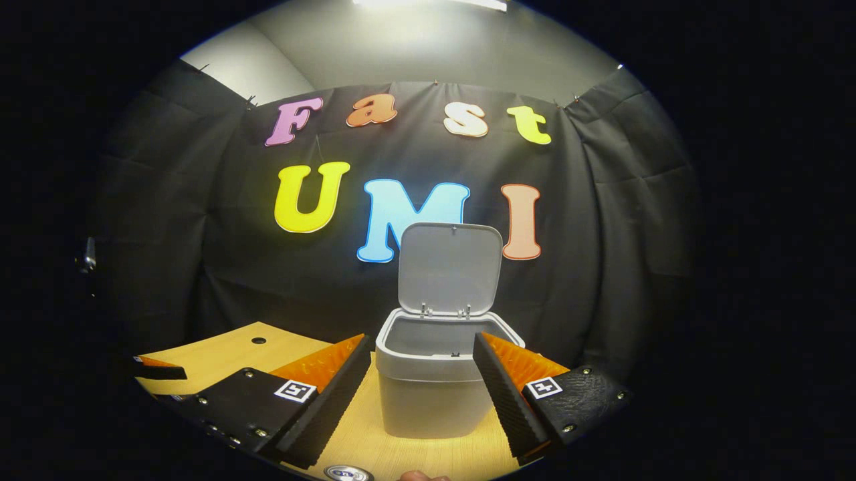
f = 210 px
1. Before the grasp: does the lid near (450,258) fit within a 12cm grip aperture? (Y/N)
N
